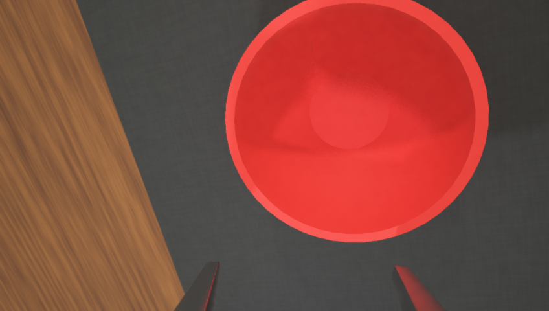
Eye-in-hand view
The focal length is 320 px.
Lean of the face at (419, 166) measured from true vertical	32 deg
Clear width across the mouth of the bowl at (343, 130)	9.0 cm
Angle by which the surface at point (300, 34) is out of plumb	24 deg
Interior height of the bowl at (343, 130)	4.2 cm
